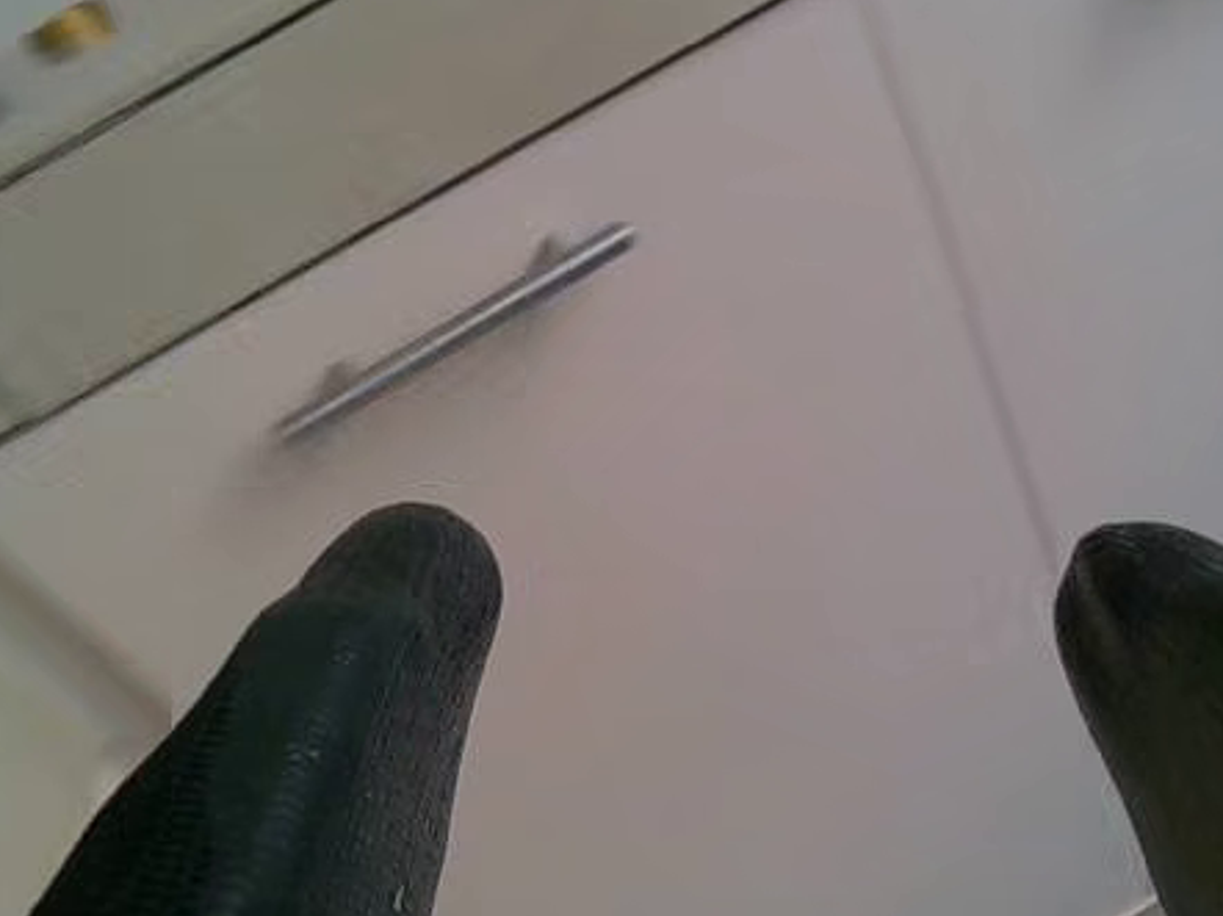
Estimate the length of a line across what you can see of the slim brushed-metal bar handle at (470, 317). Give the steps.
True size ≈ 15.3 cm
Opposite edges: (274, 431), (626, 227)
Size in pixels = sqrt((626 - 274)^2 + (431 - 227)^2) = 407 px
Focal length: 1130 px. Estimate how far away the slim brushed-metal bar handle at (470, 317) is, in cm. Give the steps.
Depth = focal length * true size / size in pixels = 1130 * 15.3 / 407 = 42.5 cm
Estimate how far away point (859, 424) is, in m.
0.527
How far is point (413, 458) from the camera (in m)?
0.458
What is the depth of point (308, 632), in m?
0.074
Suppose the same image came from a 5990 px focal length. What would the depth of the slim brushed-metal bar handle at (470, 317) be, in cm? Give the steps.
Depth = focal length * true size / size in pixels = 5990 * 15.3 / 407 = 225.2 cm
